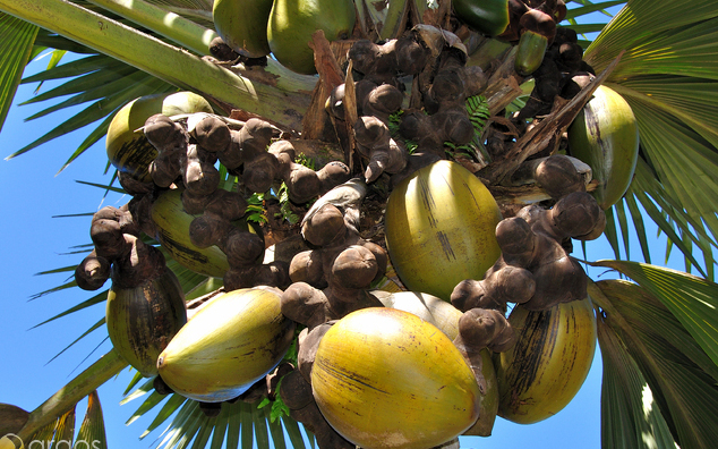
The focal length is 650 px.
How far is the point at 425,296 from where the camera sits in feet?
5.09

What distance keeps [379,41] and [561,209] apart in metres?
0.94

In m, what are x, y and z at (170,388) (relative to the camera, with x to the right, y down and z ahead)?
(-0.49, 0.43, 1.72)

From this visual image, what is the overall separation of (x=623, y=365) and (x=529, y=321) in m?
1.07

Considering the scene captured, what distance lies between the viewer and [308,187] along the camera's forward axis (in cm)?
175

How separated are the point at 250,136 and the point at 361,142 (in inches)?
11.7

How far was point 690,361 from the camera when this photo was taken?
2.43m

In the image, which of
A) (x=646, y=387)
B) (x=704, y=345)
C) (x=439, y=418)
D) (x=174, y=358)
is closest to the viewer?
(x=439, y=418)

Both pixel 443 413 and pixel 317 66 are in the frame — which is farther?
pixel 317 66

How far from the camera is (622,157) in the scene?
1966 millimetres

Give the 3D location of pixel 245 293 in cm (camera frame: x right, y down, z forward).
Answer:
(-28, 17, 164)

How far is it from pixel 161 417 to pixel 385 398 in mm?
2456

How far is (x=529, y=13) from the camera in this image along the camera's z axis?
83.0 inches

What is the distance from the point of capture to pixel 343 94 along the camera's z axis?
74.3 inches

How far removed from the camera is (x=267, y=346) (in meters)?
1.60

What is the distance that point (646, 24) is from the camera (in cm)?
249

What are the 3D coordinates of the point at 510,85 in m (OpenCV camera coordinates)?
(0.52, -0.48, 2.23)

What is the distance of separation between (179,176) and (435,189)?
2.44 ft

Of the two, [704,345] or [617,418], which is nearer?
[704,345]

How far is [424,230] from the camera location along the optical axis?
1.62m

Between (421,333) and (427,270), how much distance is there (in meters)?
0.38

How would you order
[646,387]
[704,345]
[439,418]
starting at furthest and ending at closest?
[646,387], [704,345], [439,418]
